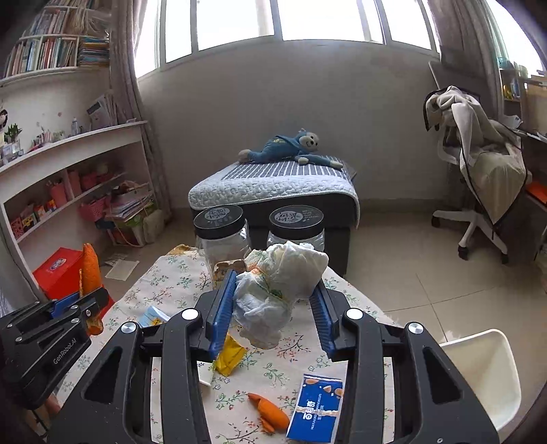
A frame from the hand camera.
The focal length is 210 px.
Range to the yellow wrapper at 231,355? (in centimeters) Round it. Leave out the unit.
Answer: 27
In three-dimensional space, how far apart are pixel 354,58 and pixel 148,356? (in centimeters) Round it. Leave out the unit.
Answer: 132
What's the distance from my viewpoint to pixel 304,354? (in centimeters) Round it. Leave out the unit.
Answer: 28
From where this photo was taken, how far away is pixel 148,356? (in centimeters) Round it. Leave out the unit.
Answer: 6
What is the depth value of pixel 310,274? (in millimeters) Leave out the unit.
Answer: 102
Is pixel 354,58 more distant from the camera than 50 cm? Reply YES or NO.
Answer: YES
